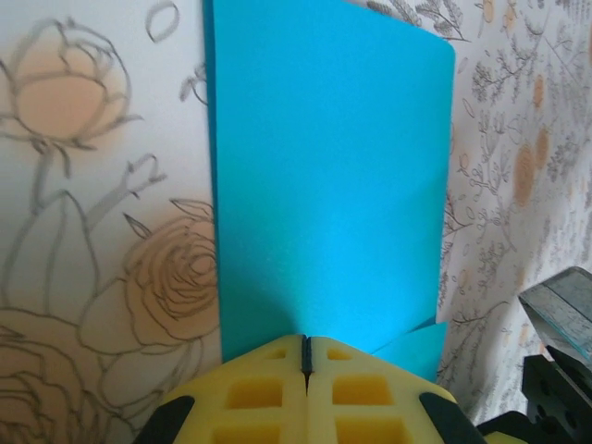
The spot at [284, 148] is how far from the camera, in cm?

8.8 cm.

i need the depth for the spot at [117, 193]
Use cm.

6.3 cm.

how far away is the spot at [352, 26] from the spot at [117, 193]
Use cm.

7.8 cm.

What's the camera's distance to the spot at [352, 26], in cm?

10.0 cm.

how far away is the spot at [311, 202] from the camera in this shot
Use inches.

3.8 in.

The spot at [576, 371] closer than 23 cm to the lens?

Yes.

